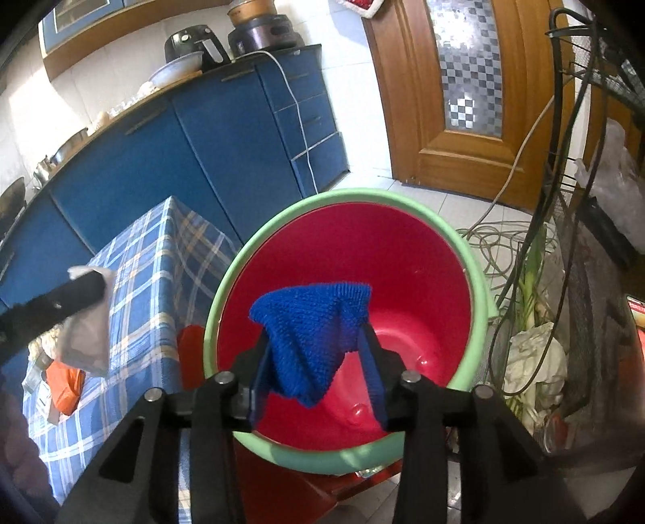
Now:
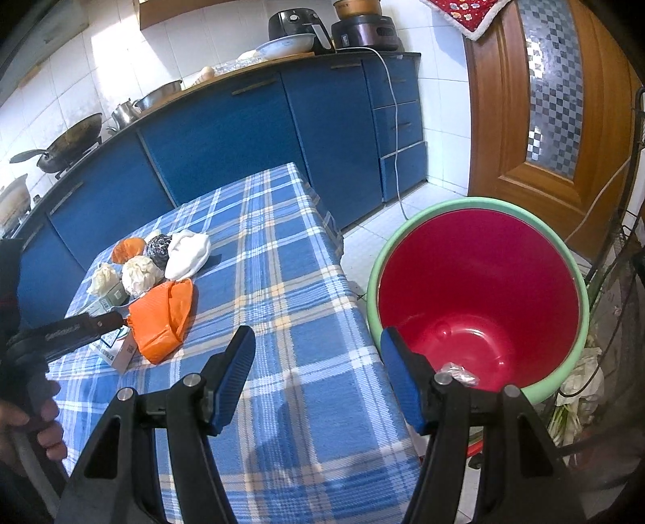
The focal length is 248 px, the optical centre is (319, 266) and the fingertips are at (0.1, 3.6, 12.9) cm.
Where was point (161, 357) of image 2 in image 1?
[70, 409]
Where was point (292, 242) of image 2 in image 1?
[141, 291]
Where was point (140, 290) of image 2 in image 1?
[55, 353]
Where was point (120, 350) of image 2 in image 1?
[50, 406]
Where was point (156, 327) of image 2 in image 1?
[61, 386]
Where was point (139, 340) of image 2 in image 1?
[53, 398]
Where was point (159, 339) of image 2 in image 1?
[63, 395]
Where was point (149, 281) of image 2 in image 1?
[59, 344]
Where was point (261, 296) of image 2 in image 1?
[116, 350]
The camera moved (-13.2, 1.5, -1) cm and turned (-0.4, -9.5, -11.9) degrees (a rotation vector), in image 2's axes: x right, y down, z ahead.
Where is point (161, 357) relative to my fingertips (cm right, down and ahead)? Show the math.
Match in image 1: (70, 409)
Lens distortion: too large to triangulate
Depth by eye ~ 18.3 cm
Right of the camera ~ -14.6 cm
Down from the camera ~ 8.4 cm
From the fingertips = (right, down, depth) - fingertips = (-14.6, 8.4, 18.3) - (0.1, 3.6, 12.9) = (-14.7, 4.8, 5.4) cm
Between the fingers? no
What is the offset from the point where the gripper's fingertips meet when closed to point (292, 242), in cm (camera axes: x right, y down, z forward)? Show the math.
Match in image 1: (141, 291)
Lens distortion: too large to triangulate
Depth by eye ~ 26.4 cm
Right of the camera ~ -3.0 cm
Down from the camera ~ -2.7 cm
From the fingertips = (right, down, depth) - fingertips = (-3.0, -2.7, 26.4) - (0.1, 3.6, 12.9) = (-3.1, -6.3, 13.5) cm
Between the fingers? no
